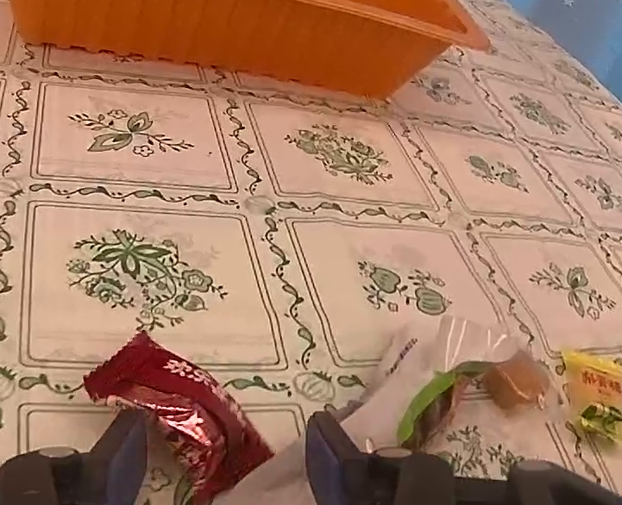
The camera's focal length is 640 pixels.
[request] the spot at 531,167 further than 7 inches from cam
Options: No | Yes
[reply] Yes
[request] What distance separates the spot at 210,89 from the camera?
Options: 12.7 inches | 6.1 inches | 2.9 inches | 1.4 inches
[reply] 12.7 inches
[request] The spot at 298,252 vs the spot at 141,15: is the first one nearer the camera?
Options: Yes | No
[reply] Yes
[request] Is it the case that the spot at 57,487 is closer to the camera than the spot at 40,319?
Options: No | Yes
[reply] Yes
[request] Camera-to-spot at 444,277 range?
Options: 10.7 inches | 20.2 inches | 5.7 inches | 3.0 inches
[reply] 10.7 inches
